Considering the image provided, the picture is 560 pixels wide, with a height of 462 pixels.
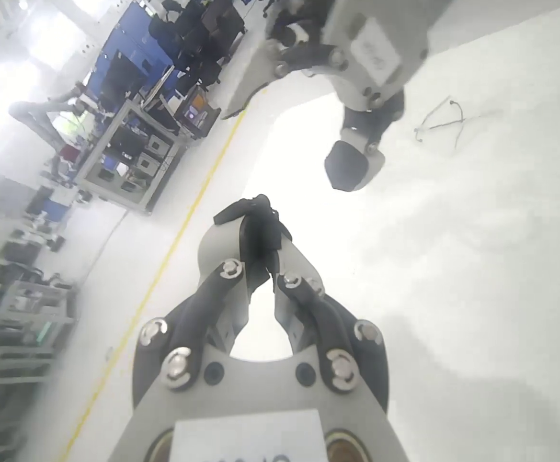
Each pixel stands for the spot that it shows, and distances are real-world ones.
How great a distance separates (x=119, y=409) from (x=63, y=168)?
3.958 meters

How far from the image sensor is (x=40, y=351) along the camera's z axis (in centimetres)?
257.1

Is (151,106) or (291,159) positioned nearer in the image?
(291,159)

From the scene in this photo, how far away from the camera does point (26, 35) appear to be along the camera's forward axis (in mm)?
3683

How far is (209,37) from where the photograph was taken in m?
3.274

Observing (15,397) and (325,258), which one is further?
(15,397)

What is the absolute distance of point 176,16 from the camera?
302.0 cm

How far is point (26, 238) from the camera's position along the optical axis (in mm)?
4500

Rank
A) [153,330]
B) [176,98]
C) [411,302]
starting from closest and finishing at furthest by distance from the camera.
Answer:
[153,330], [411,302], [176,98]

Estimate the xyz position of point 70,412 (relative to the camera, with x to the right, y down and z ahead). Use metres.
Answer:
(-2.031, 1.751, 1.958)

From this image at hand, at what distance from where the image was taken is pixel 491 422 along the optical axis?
223 mm

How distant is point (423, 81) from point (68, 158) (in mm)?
3676

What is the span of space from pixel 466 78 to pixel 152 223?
3.121m

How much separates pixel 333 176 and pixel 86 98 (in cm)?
387.0

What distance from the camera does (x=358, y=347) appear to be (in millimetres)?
74

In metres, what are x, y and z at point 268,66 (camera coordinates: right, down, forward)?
(-0.008, -0.102, 0.128)

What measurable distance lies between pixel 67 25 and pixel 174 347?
7355mm

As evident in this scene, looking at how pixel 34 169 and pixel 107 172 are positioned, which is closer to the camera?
pixel 107 172

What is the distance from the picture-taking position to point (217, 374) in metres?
0.061

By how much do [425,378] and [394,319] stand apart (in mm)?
62

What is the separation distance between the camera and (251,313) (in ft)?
1.395

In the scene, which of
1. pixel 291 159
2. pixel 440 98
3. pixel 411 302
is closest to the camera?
pixel 411 302

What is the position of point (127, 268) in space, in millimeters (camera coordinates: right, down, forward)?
(-1985, 485, 2613)
